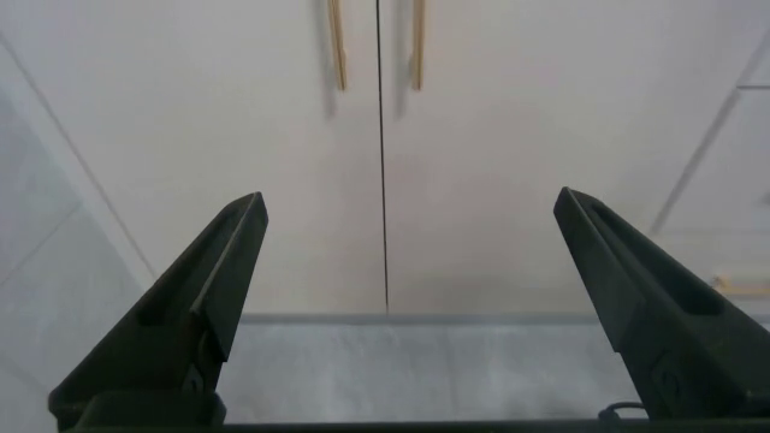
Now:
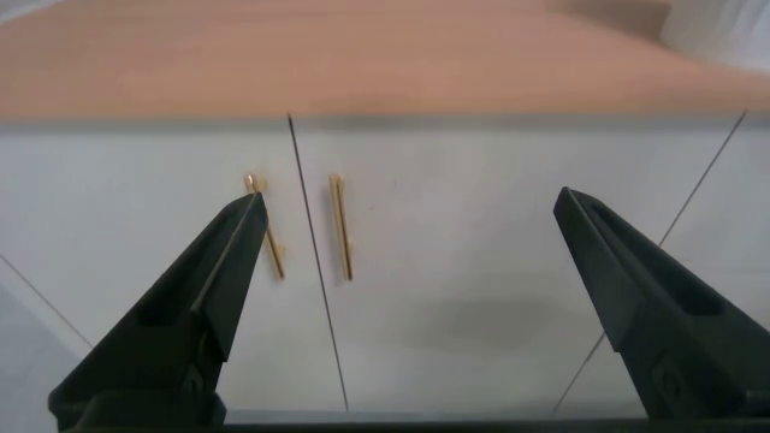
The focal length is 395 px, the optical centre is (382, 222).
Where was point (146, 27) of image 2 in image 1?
out of view
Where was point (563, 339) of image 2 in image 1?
[632, 205]
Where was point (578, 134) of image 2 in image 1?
out of view
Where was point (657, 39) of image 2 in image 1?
out of view
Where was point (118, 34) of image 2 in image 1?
out of view
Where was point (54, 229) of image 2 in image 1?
[91, 23]
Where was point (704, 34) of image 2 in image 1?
out of view
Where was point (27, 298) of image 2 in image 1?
[52, 141]
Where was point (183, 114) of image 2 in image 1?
out of view
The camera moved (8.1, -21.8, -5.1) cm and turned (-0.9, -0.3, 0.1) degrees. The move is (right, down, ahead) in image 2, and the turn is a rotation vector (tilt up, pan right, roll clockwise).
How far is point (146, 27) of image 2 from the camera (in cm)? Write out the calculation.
Same point in image 1: out of view, so can't triangulate
Depth by eye ≈ 50.6 cm
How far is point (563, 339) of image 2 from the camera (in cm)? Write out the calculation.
Same point in image 1: (632, 205)
Lens distortion: small
Without the rotation = (632, 205) rotated by (0.9, 0.3, -0.1) degrees = (635, 198)
Parallax in y = 198 − 339 = -141 px
Pixels from centre = 198 − 222 = -24 px
Depth = (focal length × move down − pixels from centre × move ahead) / parallax = (395 × (-21.8) − (-24) × (-5.1)) / (-141) = (-8611 − 122.4) / (-141) = -8733.4 / (-141) = 61.9 cm
